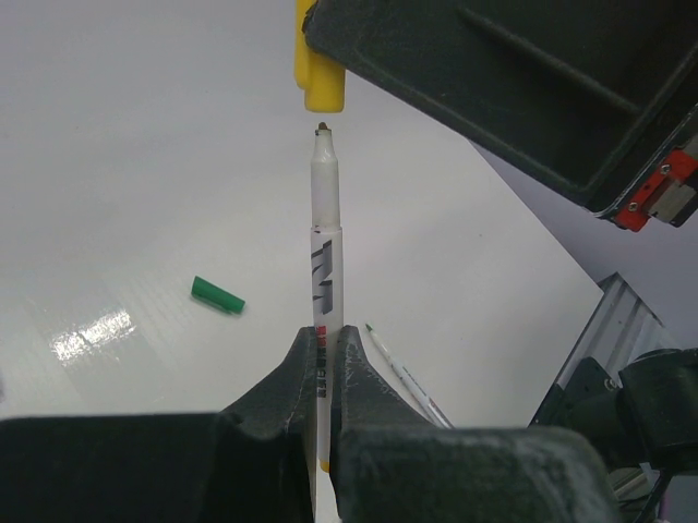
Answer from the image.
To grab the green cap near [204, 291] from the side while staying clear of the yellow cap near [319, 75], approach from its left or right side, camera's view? Left.
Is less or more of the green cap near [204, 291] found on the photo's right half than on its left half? Less.
